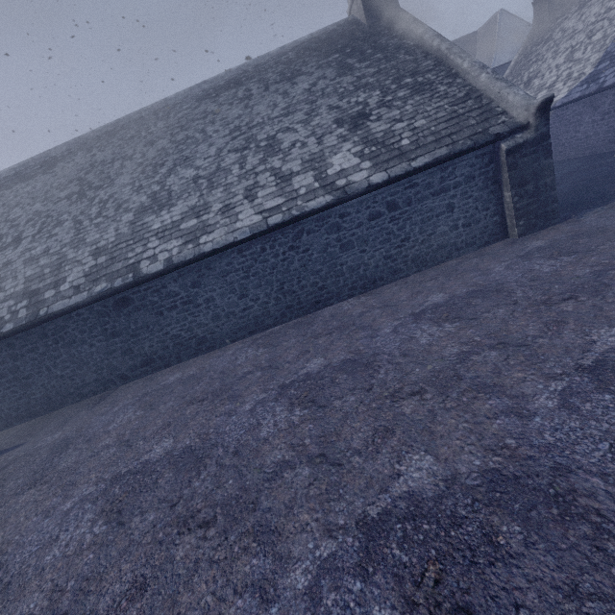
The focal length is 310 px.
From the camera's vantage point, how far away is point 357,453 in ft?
13.1

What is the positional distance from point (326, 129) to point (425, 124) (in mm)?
2974

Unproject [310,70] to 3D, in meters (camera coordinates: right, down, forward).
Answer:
(0.13, -8.80, 11.43)

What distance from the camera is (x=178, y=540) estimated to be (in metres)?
3.79

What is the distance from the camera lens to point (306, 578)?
2.89m

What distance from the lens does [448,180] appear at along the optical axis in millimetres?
8594

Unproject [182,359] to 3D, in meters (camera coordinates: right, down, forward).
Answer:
(-4.00, 1.67, 9.80)

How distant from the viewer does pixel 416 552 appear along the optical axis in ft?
9.05

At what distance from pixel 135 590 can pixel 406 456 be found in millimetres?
3379

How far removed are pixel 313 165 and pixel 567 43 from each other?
2040cm

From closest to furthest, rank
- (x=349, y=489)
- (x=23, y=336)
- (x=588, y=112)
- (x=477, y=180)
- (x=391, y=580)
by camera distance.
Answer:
1. (x=391, y=580)
2. (x=349, y=489)
3. (x=477, y=180)
4. (x=23, y=336)
5. (x=588, y=112)

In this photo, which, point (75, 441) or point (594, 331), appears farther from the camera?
point (75, 441)

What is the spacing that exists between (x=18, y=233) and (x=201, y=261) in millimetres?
7889

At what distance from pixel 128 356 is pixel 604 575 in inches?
424

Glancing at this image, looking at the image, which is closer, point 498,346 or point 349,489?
point 349,489

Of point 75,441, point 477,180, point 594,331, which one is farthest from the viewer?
point 477,180

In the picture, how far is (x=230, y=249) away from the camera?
8.87m

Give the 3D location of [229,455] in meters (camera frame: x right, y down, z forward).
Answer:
(-1.24, 2.35, 4.88)

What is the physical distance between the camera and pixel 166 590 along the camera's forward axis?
3.28 m

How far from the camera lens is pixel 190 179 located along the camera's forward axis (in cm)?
1022

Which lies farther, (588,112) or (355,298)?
(588,112)

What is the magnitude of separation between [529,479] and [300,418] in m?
3.10

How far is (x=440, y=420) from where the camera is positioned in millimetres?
3988
